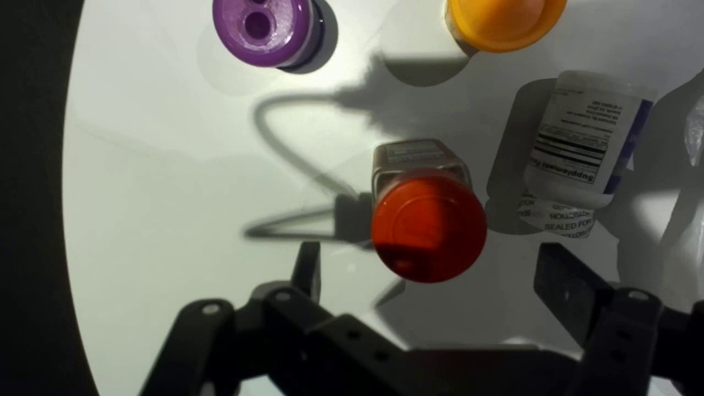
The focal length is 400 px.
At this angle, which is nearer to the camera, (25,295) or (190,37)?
(190,37)

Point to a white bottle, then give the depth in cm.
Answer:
[586, 138], 20.2 cm

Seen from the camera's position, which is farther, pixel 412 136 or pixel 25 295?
pixel 25 295

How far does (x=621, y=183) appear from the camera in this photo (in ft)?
0.827

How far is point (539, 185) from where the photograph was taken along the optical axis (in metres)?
0.221

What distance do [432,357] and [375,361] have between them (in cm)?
1.5

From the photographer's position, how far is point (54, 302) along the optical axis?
311 millimetres

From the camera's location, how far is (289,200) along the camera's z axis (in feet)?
0.889

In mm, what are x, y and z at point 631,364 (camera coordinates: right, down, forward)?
(56, 33, 82)

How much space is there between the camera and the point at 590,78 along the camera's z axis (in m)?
0.200

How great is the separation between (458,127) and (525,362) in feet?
0.589

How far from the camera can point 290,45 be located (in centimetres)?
18.5

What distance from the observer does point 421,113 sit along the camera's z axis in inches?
9.77

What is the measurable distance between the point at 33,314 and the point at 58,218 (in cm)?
9.0

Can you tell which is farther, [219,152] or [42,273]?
[42,273]

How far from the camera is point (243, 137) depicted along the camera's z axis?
26.1 centimetres

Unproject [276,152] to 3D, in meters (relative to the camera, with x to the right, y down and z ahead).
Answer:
(-0.050, -0.032, 0.262)

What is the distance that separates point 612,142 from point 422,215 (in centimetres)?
11.6
